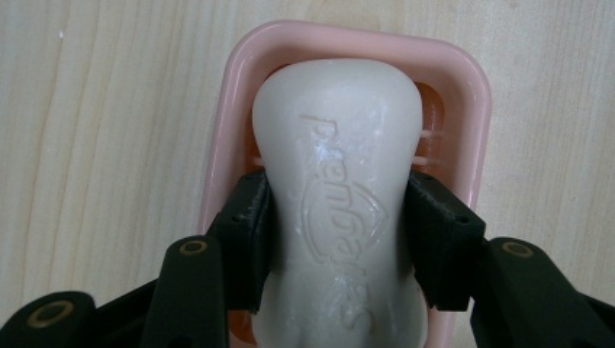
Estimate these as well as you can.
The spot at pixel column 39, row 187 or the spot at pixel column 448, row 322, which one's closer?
the spot at pixel column 448, row 322

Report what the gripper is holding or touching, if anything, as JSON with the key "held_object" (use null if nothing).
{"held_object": "white bar of soap"}

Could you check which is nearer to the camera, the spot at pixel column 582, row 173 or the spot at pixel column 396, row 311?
the spot at pixel column 396, row 311

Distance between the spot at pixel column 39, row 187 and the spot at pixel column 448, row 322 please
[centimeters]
about 17.4 cm

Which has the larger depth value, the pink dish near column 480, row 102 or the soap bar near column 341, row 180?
the pink dish

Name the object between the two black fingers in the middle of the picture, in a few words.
A white bar of soap

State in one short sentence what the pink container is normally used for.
It is normally used to hold a bar of soap.

